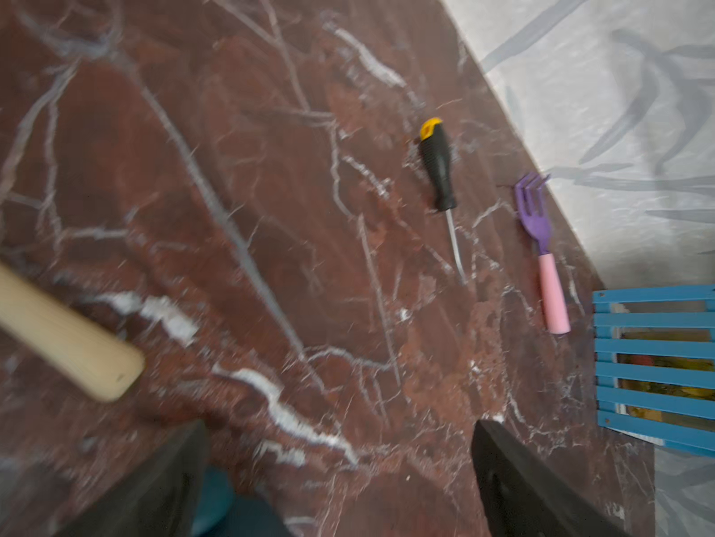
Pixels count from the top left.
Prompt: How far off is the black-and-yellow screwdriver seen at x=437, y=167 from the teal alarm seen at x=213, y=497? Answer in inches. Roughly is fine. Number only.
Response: 12

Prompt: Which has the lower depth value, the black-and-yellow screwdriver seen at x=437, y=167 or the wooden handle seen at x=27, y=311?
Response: wooden handle

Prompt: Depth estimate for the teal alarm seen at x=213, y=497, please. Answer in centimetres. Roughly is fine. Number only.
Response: 15

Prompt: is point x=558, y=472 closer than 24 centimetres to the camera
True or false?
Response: False.

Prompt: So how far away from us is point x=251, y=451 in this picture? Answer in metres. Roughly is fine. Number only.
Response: 0.18

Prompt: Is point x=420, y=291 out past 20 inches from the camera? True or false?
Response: False.

